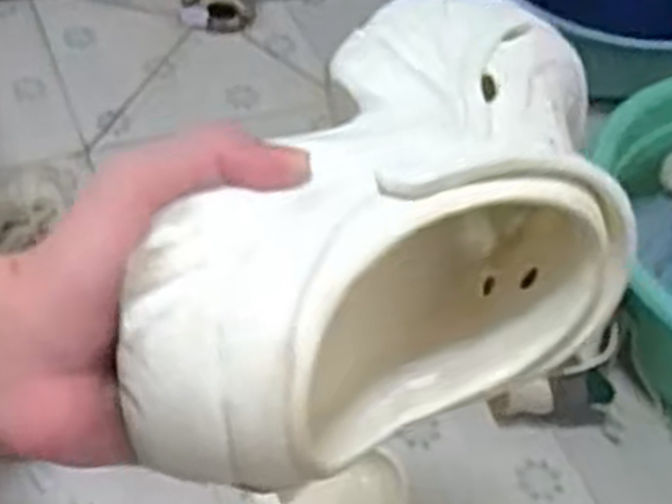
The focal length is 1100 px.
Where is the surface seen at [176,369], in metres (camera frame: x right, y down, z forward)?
(-0.048, 0.035, 0.330)

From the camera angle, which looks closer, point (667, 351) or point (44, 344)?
point (44, 344)

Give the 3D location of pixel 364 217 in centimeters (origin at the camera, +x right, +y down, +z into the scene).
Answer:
(0.9, -1.1, 35.9)

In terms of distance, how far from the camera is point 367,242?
35.1cm

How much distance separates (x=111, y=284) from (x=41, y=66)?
94.1 centimetres

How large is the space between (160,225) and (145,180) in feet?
0.054

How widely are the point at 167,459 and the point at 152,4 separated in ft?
3.478

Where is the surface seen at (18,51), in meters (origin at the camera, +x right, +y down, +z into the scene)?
(-0.372, -0.235, 1.251)

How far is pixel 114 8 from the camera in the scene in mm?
1310

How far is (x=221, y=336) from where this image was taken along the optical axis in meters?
0.329

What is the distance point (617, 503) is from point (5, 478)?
0.505 metres

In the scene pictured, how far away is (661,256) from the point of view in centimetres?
97.4

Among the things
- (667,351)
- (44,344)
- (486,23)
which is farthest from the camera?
(667,351)

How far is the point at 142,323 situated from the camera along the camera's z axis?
1.097 ft

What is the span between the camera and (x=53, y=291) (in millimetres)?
343

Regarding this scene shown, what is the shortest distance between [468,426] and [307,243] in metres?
0.672

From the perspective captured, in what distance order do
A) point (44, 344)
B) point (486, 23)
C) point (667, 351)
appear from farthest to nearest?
point (667, 351) > point (486, 23) > point (44, 344)

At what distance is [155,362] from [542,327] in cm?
15.1

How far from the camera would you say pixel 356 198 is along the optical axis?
367mm

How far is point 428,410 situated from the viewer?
1.311ft

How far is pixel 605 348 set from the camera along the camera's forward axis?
0.945m
